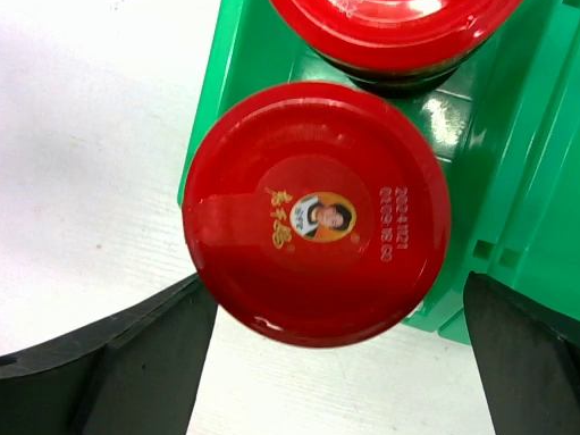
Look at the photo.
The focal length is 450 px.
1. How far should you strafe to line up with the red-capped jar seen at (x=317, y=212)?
0.005 metres to the left
